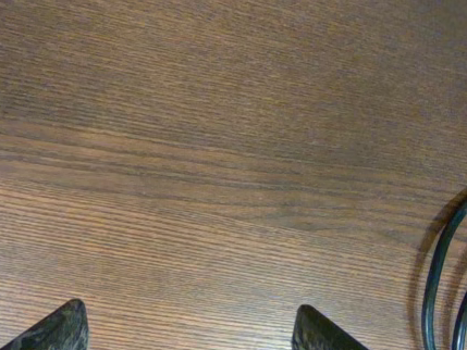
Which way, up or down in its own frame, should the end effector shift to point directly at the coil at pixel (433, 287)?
down

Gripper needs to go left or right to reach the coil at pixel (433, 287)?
right

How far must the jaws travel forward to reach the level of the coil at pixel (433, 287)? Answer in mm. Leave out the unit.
90

